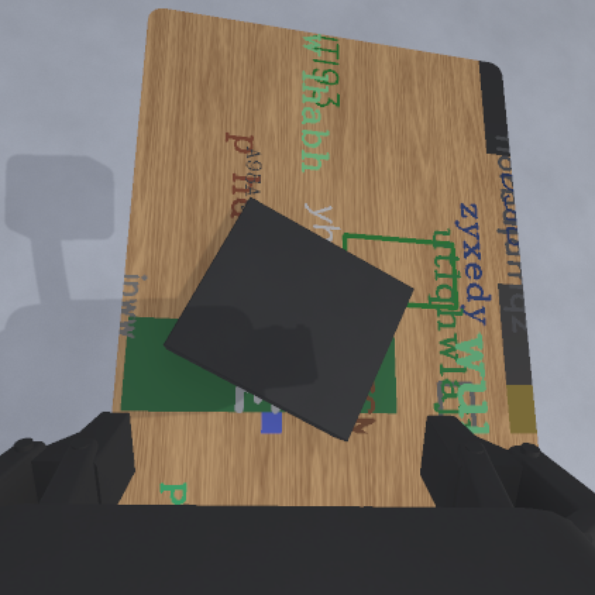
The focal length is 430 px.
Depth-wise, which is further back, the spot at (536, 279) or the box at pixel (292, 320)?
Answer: The spot at (536, 279) sits farther back.
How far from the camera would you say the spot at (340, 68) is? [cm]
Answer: Depth: 32.3 cm.
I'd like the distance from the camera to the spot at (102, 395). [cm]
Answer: I'd estimate 23.9 cm.
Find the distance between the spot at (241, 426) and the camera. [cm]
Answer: Depth: 25.1 cm.
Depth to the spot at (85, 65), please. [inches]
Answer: It's roughly 11.1 in from the lens.
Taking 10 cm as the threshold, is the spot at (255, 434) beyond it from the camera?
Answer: Yes.
